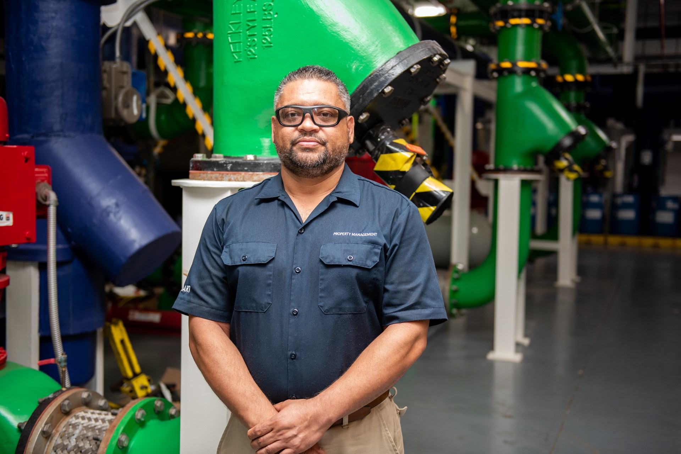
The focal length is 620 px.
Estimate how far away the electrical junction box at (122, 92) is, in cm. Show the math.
Endpoints: (120, 60), (120, 124)
Actual size ≈ 31.5 cm
Size in the image = 124 - 60 = 64 px
Distance = focal length × actual size / size in the image = 620 × 31.5 / 64 = 305.2 cm
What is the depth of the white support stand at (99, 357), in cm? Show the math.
Endpoints: (99, 328), (99, 393)
Actual size ≈ 31.7 cm
Size in the image = 393 - 328 = 65 px
Distance = focal length × actual size / size in the image = 620 × 31.7 / 65 = 302.4 cm
